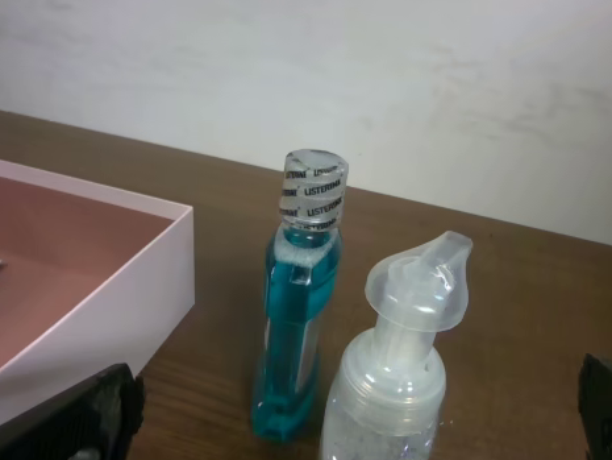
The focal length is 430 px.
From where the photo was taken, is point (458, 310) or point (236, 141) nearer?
point (458, 310)

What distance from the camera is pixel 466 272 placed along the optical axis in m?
0.462

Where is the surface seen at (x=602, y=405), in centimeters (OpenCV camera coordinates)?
(5.9, 3.5, 8.0)

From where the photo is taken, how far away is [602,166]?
0.520m

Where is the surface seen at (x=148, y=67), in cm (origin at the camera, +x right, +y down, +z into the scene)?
(-22.2, -22.9, 62.1)

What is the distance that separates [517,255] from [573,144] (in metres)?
0.161

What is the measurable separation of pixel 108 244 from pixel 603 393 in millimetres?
358

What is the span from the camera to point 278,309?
0.215 meters

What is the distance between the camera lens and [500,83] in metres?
0.508

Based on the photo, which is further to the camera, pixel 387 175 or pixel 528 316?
pixel 387 175

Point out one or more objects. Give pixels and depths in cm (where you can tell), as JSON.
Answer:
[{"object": "clear pump bottle", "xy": [392, 377]}, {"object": "teal mouthwash bottle", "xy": [299, 311], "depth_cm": 21.2}]

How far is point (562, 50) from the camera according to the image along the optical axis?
474 millimetres

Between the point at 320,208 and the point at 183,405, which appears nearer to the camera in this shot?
the point at 320,208

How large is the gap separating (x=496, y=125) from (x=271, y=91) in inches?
11.92

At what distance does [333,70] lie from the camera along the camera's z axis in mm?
554

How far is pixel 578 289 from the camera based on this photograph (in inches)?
18.06

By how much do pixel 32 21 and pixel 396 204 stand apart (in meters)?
0.578

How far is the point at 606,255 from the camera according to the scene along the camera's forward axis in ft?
1.762
